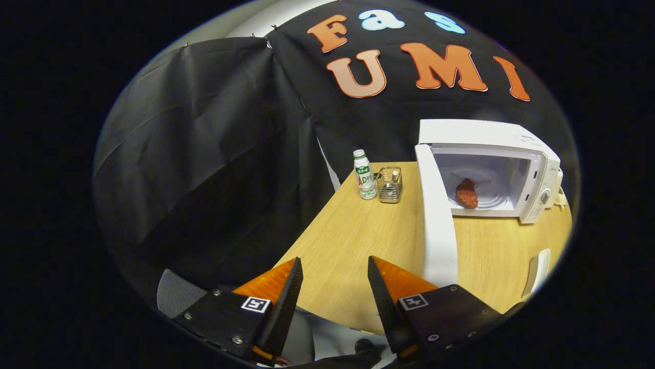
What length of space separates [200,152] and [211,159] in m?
0.059

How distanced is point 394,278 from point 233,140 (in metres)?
0.734

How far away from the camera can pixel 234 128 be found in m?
0.572

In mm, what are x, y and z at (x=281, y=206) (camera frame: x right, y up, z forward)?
(-268, -94, 856)

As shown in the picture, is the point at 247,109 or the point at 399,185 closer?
the point at 399,185

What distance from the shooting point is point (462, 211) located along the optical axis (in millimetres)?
349

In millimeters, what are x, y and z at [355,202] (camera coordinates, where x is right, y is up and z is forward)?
(84, -46, 608)

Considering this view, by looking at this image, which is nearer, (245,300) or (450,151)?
(245,300)

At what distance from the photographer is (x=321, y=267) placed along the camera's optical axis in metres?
0.398

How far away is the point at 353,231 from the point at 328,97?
779 mm

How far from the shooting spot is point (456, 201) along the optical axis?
0.377 m

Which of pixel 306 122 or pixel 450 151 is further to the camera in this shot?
pixel 306 122

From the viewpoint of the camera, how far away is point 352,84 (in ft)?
2.187

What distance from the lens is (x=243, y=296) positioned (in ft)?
0.222

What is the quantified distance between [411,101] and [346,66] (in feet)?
1.226

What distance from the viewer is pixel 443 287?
6.7cm

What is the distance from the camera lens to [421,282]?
3.40 inches

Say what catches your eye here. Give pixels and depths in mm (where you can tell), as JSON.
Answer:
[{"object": "microwave", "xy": [491, 168]}, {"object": "shiny wire-mesh basket", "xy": [390, 185]}, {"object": "small plastic bottle", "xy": [364, 175], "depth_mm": 548}, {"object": "food", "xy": [466, 193], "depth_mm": 327}, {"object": "tabletop", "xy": [358, 240], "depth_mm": 446}]
